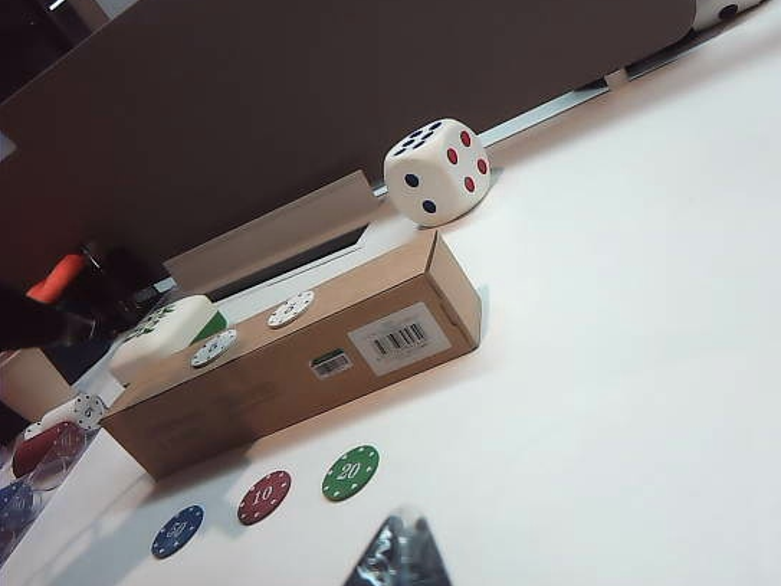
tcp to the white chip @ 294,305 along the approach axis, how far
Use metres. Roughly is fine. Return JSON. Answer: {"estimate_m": 0.33}
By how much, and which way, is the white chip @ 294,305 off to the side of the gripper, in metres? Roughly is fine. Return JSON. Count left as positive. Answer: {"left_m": 0.12}
